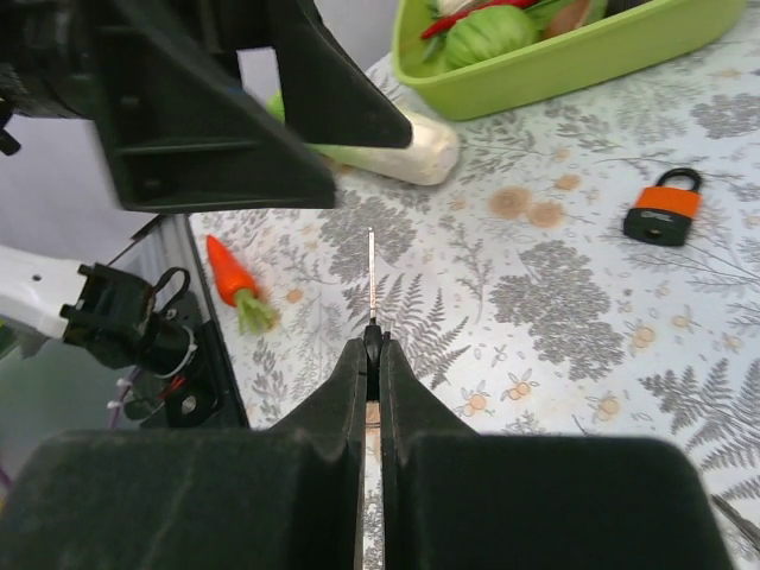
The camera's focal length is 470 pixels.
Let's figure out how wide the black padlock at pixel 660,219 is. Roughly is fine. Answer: Approx. 4cm
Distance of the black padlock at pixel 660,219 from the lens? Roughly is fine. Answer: Approx. 35cm
